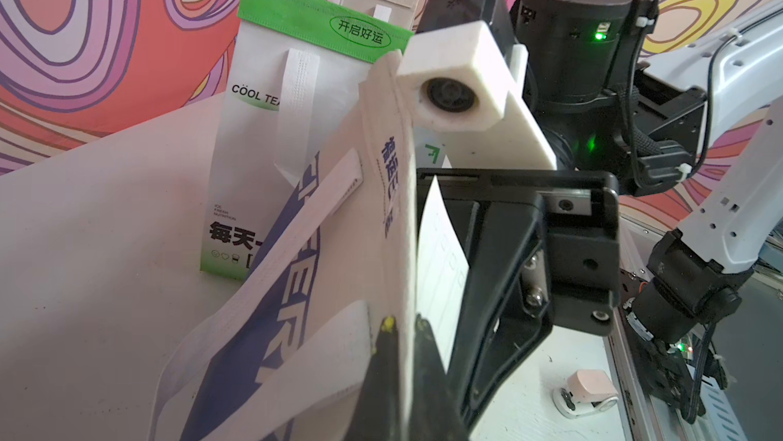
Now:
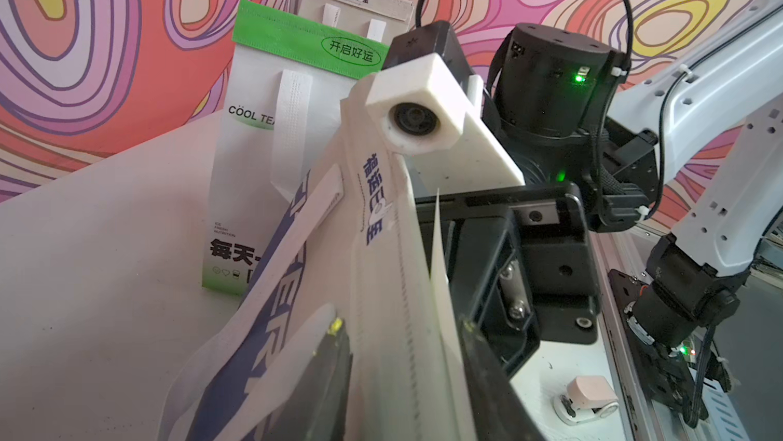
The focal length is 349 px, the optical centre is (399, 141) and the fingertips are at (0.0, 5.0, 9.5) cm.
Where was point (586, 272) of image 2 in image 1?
[612, 268]
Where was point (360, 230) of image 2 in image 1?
[382, 219]
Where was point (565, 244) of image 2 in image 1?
[594, 238]
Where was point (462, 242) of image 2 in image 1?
[486, 227]
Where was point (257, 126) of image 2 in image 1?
[261, 106]
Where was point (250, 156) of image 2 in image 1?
[253, 137]
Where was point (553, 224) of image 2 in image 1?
[584, 215]
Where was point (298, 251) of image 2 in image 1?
[310, 238]
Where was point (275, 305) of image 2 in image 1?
[287, 293]
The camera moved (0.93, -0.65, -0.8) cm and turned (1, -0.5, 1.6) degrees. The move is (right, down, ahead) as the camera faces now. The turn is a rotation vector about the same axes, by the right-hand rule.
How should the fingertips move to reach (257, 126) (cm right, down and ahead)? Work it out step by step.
In image 1: (261, 106)
Lens distortion: small, but non-square pixels can throw off triangulation
Depth ≈ 30.4 cm
Right of the camera = (x - centre x) × depth / focal length = (257 - 399) × 30.4 / 349 = -12.4 cm
Down from the camera = (y - centre y) × depth / focal length = (126 - 141) × 30.4 / 349 = -1.3 cm
From the fingertips = (right, down, depth) - fingertips = (-12.4, -1.3, 30.4) - (0.0, 5.0, 9.5) = (-12.4, -6.3, 20.9) cm
Is that point where the fingertips would close? no
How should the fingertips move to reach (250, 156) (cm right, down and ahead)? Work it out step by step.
In image 1: (253, 137)
Lens distortion: small
With the camera's turn undone = (253, 137) rotated by (-1, 0.5, -1.6) degrees = (257, 147)
Shift in y = 147 - 156 = -9 px, too small to triangulate
Depth ≈ 30.9 cm
Right of the camera = (x - centre x) × depth / focal length = (250 - 399) × 30.9 / 349 = -13.2 cm
Down from the camera = (y - centre y) × depth / focal length = (156 - 141) × 30.9 / 349 = 1.3 cm
From the fingertips = (right, down, depth) - fingertips = (-13.2, 1.3, 30.9) - (0.0, 5.0, 9.5) = (-13.2, -3.7, 21.4) cm
Is that point where the fingertips would close? no
